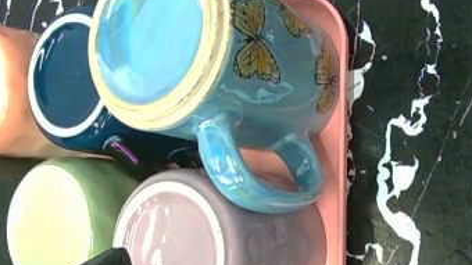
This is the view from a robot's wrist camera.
Assume the navy mug @ x=72, y=117 stays where it is. Does the gripper need to move right to align with it? Yes or no?
=> No.
what side of the green mug @ x=67, y=203 is the gripper on, horizontally speaking, in this image?
=> Right.
Would a person carrying the butterfly mug @ x=199, y=57 over to the navy mug @ x=72, y=117 have to move it toward the right or the left side of the photo?
=> Left.
Which way, up or down in the image, would the green mug @ x=67, y=203 have to slide to end up at the navy mug @ x=72, y=117?
=> Up.
Which vertical direction in the frame gets the butterfly mug @ x=199, y=57 over to the navy mug @ x=72, y=117?
=> Down.
Is 0.2 m of forward travel too little to carry the fingertips to the point where they line up with the navy mug @ x=72, y=117? Yes or no?
=> No.
